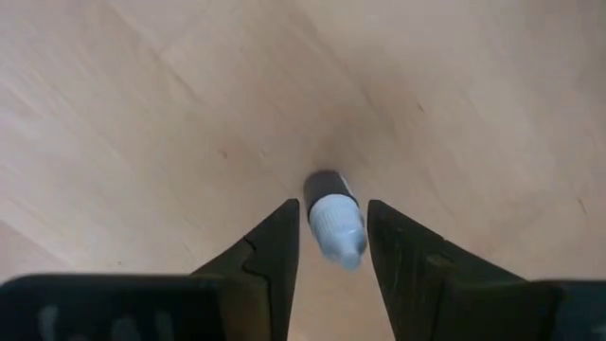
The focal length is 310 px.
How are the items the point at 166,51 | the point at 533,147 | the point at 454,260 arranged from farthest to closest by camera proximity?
the point at 533,147
the point at 166,51
the point at 454,260

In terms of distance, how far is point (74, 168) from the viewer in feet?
0.38

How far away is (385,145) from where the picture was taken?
0.12m

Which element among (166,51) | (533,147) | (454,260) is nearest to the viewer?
(454,260)

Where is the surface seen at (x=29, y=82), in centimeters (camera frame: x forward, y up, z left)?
(10.5, 3.0, 9.3)

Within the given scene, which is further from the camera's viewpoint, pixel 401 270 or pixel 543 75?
pixel 543 75

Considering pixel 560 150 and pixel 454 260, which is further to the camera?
pixel 560 150

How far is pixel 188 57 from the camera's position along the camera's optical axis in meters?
0.11

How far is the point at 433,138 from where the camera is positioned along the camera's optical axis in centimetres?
12.1

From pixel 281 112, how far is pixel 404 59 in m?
0.05

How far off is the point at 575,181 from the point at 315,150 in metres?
0.11

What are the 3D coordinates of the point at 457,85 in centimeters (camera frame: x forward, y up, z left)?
(11.6, 3.2, -5.9)

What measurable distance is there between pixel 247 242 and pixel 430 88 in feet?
0.29

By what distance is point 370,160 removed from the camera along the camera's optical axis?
0.12 m

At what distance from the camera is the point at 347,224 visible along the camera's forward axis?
89 mm

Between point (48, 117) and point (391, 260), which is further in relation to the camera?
point (48, 117)

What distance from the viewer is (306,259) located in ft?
0.44

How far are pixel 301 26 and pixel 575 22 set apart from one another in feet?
0.33

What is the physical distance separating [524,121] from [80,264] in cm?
19.0

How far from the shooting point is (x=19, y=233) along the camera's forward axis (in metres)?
0.12

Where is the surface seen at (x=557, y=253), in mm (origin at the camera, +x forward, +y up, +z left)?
(143, -39, -121)

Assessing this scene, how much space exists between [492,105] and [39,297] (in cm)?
14.0

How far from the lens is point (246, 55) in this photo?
10.7cm
